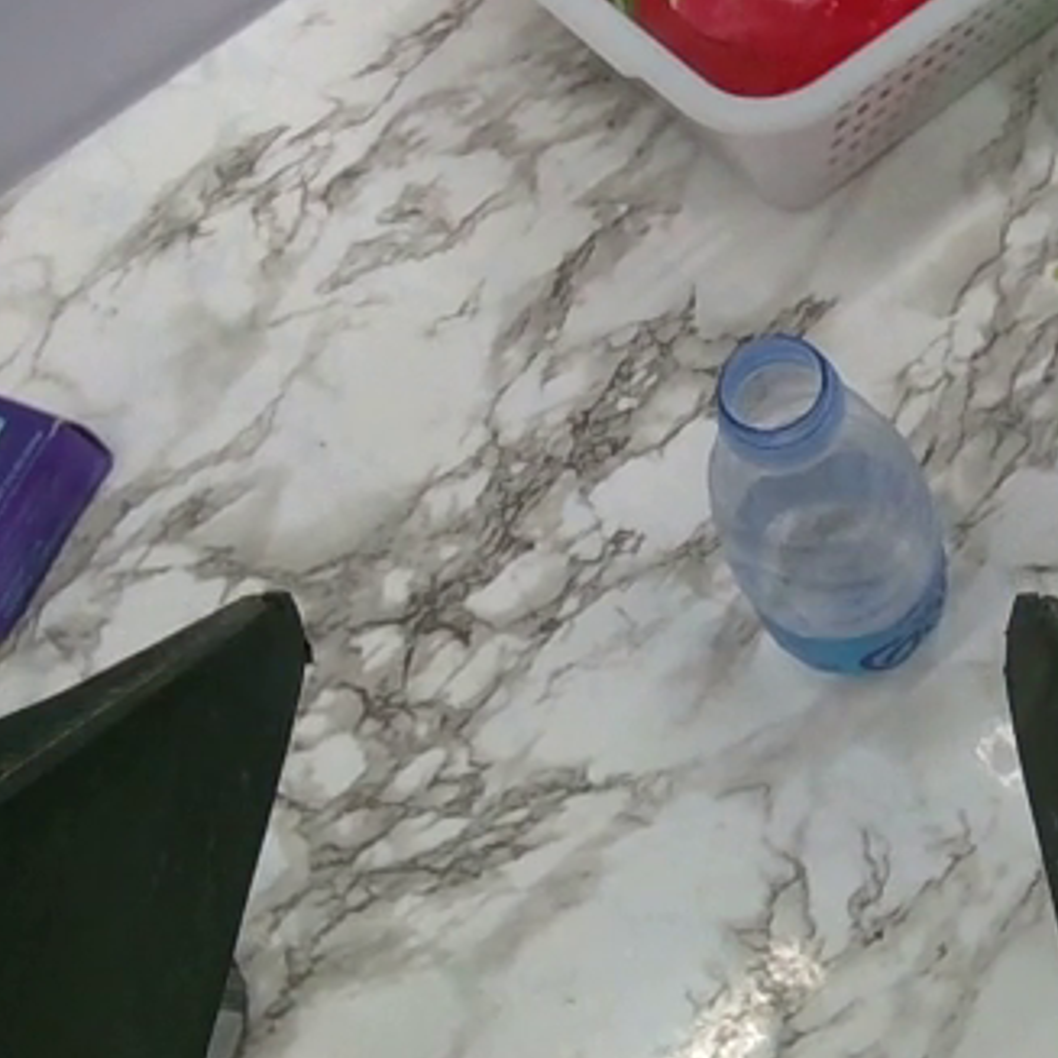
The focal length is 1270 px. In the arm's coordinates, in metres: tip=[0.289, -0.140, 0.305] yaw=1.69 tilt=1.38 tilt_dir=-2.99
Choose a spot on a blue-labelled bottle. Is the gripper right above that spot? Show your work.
Blue-labelled bottle: at (833, 532)
Where the gripper would land: (827, 959)
Offset right in the image ~ 0.015 m
Offset up in the image ~ 0.090 m
Image right, in the arm's axes = (cos(yaw), sin(yaw)) = (cos(1.69), sin(1.69)) = (-0.119, 0.993)
Image up, in the arm's axes = (-sin(yaw), cos(yaw)) = (-0.993, -0.119)
Move = offset right * image right + offset up * image up = 0.015 * (-0.119, 0.993) + 0.090 * (-0.993, -0.119) = (-0.091, 0.004) m
Target = tip + move = (0.289, -0.140) + (-0.091, 0.004) = (0.198, -0.136) m
Length of the move = sqrt((-0.091)**2 + 0.004**2) = 0.091 m
Lined up (within 0.02 m)? 0.091 >= 0.02, so no
